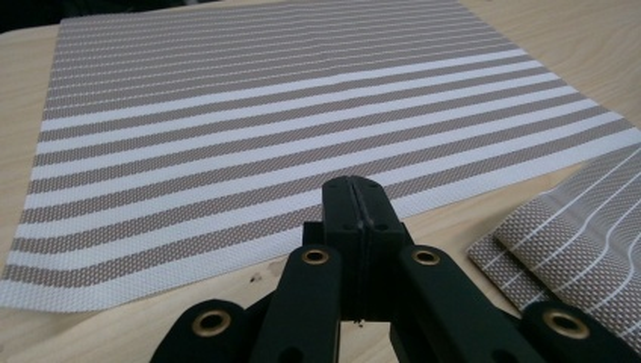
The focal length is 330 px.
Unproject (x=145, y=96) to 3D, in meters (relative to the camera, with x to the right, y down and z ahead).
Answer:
(-0.136, -0.067, 0.255)

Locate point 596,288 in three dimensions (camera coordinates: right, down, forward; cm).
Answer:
(13.3, 5.1, 15.7)

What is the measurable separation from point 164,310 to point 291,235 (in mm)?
74

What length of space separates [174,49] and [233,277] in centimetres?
23.1

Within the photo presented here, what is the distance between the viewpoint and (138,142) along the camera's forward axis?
0.22 meters

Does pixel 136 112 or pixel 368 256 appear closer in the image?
pixel 368 256

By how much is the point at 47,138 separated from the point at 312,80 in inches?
7.79

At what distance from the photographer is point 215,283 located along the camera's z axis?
170 millimetres

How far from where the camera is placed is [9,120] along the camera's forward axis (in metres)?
0.23

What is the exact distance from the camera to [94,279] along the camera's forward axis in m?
0.17

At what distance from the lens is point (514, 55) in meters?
0.35

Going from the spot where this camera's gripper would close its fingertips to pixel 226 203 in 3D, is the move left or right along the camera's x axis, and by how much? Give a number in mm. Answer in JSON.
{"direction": "left", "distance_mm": 67}

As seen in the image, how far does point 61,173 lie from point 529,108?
1.200 feet

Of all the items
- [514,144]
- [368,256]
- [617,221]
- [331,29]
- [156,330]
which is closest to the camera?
[368,256]

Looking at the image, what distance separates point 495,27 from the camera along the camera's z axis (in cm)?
38.5

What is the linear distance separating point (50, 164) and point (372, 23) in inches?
12.71

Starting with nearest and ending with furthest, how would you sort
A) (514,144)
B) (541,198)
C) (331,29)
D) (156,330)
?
(156,330) < (541,198) < (514,144) < (331,29)

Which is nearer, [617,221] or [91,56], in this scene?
[617,221]

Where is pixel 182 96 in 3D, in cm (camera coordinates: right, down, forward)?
(-10.9, -6.8, 25.8)

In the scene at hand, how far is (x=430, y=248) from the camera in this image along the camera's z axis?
0.249 ft

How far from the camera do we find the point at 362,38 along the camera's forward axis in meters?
0.34

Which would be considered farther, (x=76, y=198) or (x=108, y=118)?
(x=108, y=118)

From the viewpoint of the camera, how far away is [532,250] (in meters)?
0.17

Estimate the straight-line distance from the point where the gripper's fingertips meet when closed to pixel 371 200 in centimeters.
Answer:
2.1

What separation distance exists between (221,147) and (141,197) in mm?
60

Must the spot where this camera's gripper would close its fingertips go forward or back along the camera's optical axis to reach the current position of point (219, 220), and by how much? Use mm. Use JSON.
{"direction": "forward", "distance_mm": 79}

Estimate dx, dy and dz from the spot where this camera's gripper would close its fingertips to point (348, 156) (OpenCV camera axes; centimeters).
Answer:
(1.0, -2.5, 11.9)
